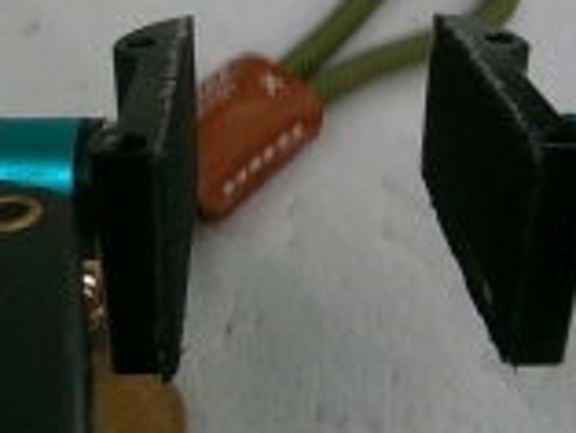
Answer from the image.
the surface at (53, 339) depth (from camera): 6 cm
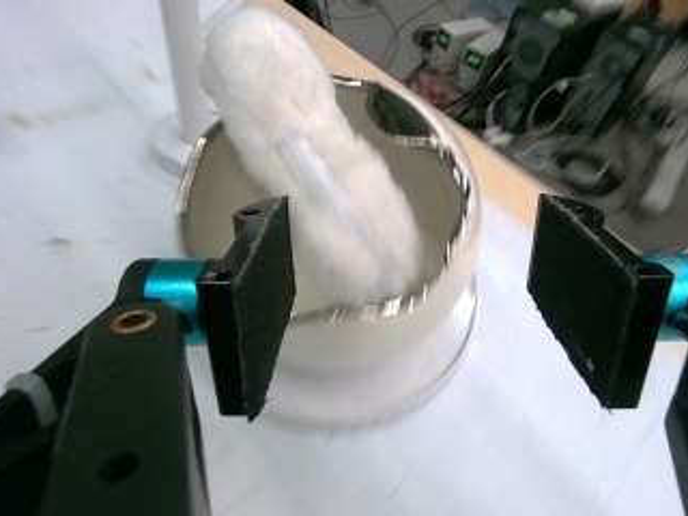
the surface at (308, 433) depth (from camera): 22 cm
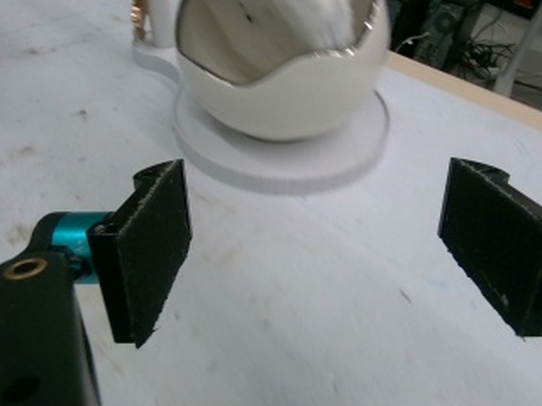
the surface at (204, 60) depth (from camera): 23 cm
